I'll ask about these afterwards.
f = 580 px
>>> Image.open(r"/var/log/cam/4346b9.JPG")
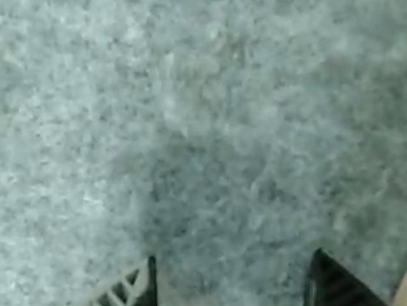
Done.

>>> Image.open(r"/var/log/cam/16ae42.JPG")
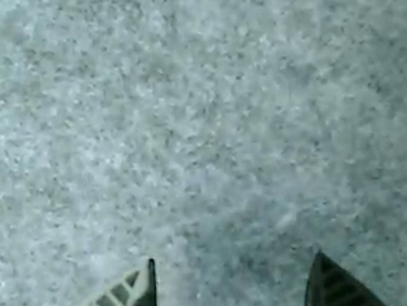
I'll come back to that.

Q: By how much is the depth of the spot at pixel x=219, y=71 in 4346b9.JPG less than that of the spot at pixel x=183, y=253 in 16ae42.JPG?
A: 0.022m
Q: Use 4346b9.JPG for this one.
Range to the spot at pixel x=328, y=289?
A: 0.102m
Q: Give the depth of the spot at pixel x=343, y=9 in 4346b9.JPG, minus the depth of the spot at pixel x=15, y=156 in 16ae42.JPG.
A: -0.026m
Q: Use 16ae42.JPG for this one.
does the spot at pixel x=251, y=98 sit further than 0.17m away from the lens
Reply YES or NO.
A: NO
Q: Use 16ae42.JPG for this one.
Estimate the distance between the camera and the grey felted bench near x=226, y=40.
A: 0.126m
